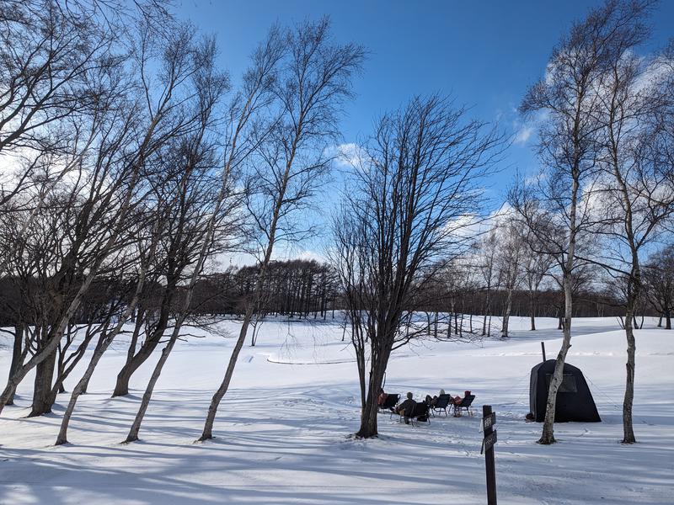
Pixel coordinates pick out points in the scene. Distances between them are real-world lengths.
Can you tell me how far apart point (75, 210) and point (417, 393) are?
1336cm

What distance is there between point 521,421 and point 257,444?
26.5ft

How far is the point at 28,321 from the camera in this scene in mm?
12695

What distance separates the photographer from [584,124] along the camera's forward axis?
9.23 m

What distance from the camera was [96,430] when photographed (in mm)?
10430

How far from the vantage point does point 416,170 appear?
888 centimetres

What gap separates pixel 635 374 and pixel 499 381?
5572 millimetres

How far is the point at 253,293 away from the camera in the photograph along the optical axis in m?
9.10

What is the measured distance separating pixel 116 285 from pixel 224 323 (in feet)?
123

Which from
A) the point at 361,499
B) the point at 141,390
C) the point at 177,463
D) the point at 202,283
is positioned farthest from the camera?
the point at 141,390

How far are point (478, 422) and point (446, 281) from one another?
525 cm

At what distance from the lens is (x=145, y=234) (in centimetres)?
866

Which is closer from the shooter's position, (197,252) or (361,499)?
(361,499)

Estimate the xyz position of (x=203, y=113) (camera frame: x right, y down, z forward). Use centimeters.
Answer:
(-263, -275, 806)

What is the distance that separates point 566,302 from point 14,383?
10.8 meters

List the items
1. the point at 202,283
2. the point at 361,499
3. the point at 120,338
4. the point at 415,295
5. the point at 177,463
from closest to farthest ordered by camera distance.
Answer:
the point at 361,499
the point at 177,463
the point at 415,295
the point at 202,283
the point at 120,338

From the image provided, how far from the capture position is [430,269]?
930 centimetres

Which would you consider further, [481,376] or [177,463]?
[481,376]

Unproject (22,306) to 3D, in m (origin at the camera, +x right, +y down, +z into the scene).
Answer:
(-10.01, 1.73, 12.99)

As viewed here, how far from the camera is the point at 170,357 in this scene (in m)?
32.6

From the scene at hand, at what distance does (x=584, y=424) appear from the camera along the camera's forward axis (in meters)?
11.3

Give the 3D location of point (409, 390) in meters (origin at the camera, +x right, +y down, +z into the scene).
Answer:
(2.96, 5.70, 16.81)
